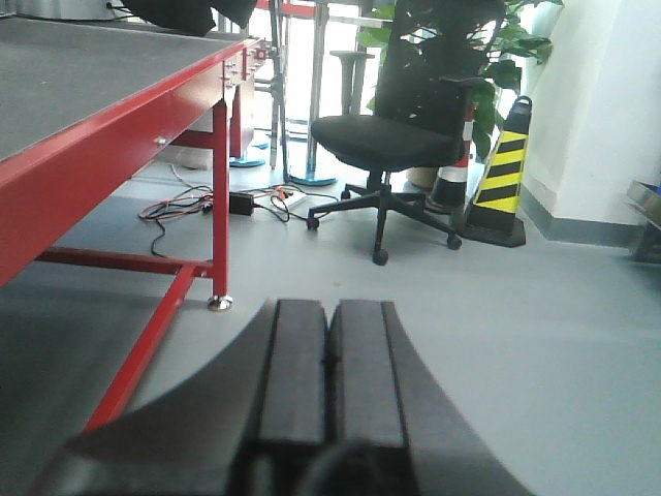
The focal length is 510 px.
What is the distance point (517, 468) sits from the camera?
1.163 meters

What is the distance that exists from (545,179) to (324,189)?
105.5 cm

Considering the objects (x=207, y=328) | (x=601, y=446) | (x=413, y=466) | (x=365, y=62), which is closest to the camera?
(x=413, y=466)

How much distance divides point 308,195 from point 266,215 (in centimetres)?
30.8

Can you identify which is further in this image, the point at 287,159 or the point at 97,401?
the point at 287,159

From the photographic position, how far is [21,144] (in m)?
0.561

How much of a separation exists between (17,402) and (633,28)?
2.331 meters

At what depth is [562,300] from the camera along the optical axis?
1822mm

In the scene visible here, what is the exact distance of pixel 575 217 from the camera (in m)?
2.243

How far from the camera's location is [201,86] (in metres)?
1.109

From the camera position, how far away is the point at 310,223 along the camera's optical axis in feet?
7.275

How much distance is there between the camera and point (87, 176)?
0.627 meters

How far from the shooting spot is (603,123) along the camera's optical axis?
2.069m

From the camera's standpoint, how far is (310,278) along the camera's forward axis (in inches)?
73.04

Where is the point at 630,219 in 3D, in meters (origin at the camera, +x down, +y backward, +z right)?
(-0.008, -2.192, 1.338)

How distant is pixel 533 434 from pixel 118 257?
128.4 centimetres

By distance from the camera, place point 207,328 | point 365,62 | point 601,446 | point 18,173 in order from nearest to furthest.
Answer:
point 18,173 < point 601,446 < point 207,328 < point 365,62

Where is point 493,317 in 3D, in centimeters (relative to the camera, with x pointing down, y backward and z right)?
(31.9, -169.9, 58.4)

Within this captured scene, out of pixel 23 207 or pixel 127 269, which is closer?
pixel 23 207

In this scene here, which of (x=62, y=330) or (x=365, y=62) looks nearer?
(x=62, y=330)

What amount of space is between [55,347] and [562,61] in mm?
2312

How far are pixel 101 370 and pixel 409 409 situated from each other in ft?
4.728

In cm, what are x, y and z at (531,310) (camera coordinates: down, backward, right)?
(30.4, -175.2, 73.3)
